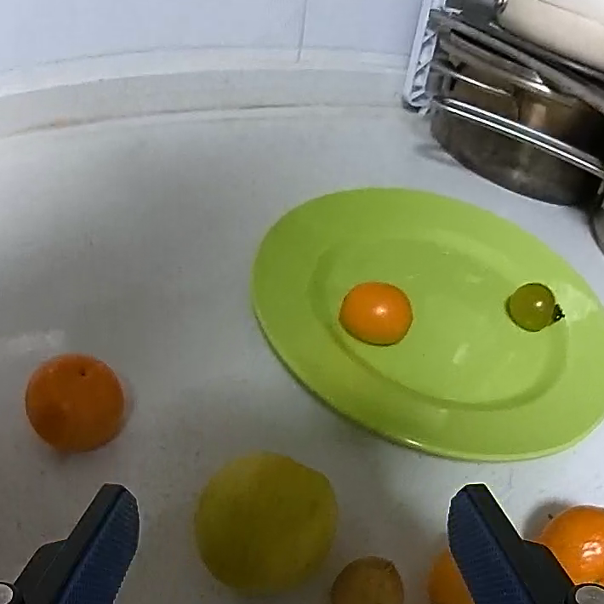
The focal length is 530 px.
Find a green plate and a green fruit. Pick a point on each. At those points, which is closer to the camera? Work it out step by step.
Green plate: at (467, 385), depth ≈ 26.0 cm
Green fruit: at (264, 512), depth ≈ 16.1 cm
Compare the depths: 16.1 < 26.0
Closer to the camera: green fruit
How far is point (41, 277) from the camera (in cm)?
28.8
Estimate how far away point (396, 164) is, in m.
0.439
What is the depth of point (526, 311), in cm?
28.8
